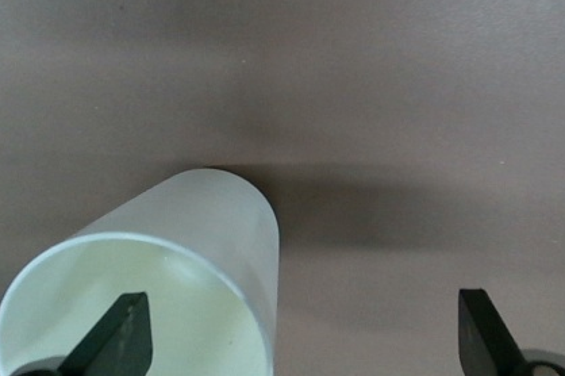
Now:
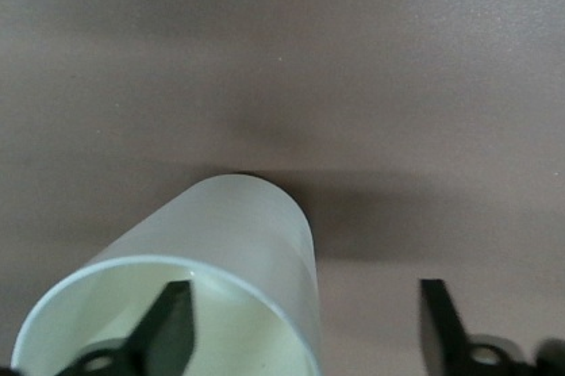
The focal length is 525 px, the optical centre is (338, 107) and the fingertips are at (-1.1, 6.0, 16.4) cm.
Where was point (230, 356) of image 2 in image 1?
[200, 333]
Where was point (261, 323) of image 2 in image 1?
[228, 305]
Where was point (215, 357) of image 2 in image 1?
[186, 335]
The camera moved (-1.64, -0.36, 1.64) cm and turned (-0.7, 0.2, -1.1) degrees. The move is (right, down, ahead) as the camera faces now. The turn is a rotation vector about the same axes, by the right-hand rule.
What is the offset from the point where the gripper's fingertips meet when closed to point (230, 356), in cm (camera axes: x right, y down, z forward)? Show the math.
In image 1: (200, 333)
Lens distortion: small
With the camera's turn undone = (200, 333) rotated by (0.7, -0.2, 1.1) degrees = (195, 323)
Shift in x = 195 - 230 = -35 px
Pixels from centre = 195 - 338 = -143 px
Depth = (focal length * move right - pixels from centre * move ahead) / shift = (525 * (-1.64) - (-143) * 1.64) / (-35) = (-861 - (-234.52)) / (-35) = -626.48 / (-35) = 17.9 cm
Right of the camera = (x - centre x) * depth / focal length = (230 - 338) * 17.9 / 525 = -3.7 cm
Down from the camera = (y - centre y) * depth / focal length = (356 - 107) * 17.9 / 525 = 8.5 cm
Offset = (right, down, depth) - fingertips = (-3.7, 8.5, 17.9) - (-1.1, 6.0, 16.4) = (-2.6, 2.5, 1.5) cm
Is that point where the fingertips would close? no
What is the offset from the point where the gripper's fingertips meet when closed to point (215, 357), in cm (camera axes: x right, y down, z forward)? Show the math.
In image 1: (186, 335)
Lens distortion: small
With the camera's turn undone = (186, 335) rotated by (0.7, -0.2, 1.1) degrees = (181, 325)
Shift in x = 181 - 215 = -34 px
Pixels from centre = 181 - 338 = -157 px
Depth = (focal length * move right - pixels from centre * move ahead) / shift = (525 * (-1.64) - (-157) * 1.64) / (-34) = (-861 - (-257.48)) / (-34) = -603.52 / (-34) = 17.8 cm
Right of the camera = (x - centre x) * depth / focal length = (215 - 338) * 17.8 / 525 = -4.2 cm
Down from the camera = (y - centre y) * depth / focal length = (357 - 107) * 17.8 / 525 = 8.5 cm
Offset = (right, down, depth) - fingertips = (-4.2, 8.5, 17.8) - (-1.1, 6.0, 16.4) = (-3.1, 2.5, 1.4) cm
Is that point where the fingertips would close? no
